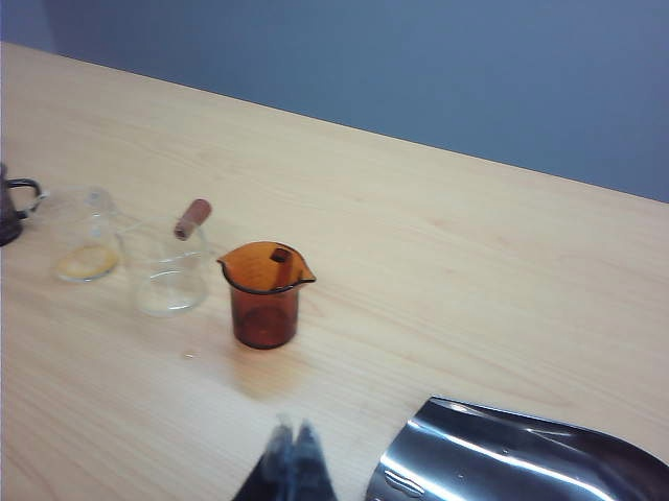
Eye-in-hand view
Does the amber measuring cup located at (266,273) have a width larger than 3 inches?
Answer: No
Estimate the actual length of the amber measuring cup located at (266,273).
Answer: ~3.1 inches
Which is more close to camera, the shiny metal scoop or the amber measuring cup located at (266,273)?
Answer: The shiny metal scoop
